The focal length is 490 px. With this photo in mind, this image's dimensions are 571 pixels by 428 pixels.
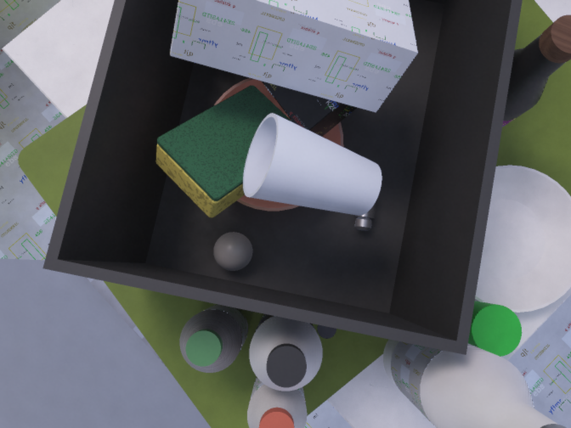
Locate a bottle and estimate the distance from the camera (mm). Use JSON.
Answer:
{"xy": [285, 355], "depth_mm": 360}

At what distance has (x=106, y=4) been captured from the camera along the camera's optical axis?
0.597 metres

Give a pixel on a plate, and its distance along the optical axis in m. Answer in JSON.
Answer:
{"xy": [529, 241], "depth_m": 0.561}

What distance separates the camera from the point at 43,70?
23.10 inches

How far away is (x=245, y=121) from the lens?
0.435 m

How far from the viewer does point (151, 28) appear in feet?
1.399

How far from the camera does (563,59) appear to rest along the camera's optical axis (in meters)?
0.360

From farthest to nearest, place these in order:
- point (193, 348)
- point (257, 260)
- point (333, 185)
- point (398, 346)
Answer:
point (257, 260) > point (398, 346) > point (193, 348) > point (333, 185)

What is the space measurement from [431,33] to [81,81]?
42.6 cm

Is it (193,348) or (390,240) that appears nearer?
(193,348)

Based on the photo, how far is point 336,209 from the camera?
0.396 m

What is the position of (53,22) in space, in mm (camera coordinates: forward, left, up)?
(594, 279, 231)

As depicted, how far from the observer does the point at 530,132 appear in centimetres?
58.0

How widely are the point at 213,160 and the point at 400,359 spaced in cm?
26.5

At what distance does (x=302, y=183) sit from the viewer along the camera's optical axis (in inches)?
14.33

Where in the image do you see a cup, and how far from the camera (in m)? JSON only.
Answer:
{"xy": [308, 170], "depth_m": 0.362}

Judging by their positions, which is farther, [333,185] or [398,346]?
[398,346]

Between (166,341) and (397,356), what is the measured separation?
0.833 ft

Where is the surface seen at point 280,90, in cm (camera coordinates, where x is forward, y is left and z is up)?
(45.1, 0.4, 11.5)

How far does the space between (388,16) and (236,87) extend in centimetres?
20.8
